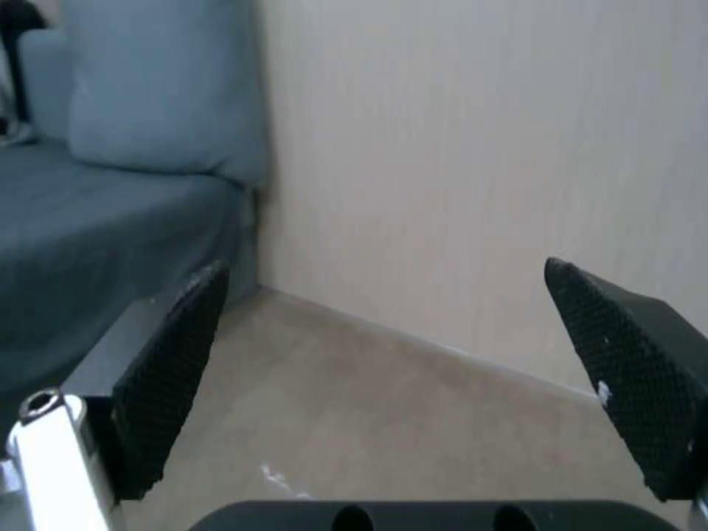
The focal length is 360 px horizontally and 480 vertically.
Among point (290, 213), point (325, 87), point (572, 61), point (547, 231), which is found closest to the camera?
point (572, 61)

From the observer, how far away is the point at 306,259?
1069 millimetres

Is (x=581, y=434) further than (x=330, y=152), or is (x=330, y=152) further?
(x=330, y=152)

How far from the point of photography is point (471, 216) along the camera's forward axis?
0.811m

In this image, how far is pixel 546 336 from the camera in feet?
2.664

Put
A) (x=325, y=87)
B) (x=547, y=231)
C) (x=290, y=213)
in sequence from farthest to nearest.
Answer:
(x=290, y=213), (x=325, y=87), (x=547, y=231)

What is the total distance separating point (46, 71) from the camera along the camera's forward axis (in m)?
1.151

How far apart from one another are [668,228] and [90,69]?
1362mm

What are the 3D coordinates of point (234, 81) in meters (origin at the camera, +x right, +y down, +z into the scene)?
(-0.298, -0.342, 0.898)

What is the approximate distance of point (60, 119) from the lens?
3.911 feet

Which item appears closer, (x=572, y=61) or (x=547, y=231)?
(x=572, y=61)

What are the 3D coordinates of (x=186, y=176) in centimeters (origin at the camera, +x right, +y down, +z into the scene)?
(-43.4, -17.2, 93.5)

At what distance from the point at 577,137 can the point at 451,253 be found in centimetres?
30.6

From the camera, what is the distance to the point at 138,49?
903 mm

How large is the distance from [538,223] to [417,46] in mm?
376

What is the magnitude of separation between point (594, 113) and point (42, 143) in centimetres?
157.2

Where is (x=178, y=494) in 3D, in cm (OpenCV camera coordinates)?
(-29.8, 29.1, 61.0)

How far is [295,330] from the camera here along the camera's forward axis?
0.997 m

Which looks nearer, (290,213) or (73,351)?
(73,351)

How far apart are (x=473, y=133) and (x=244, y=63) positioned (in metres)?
0.572

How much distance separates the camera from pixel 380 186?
0.892 m

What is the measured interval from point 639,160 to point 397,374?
1.875ft

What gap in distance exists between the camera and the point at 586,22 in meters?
0.620
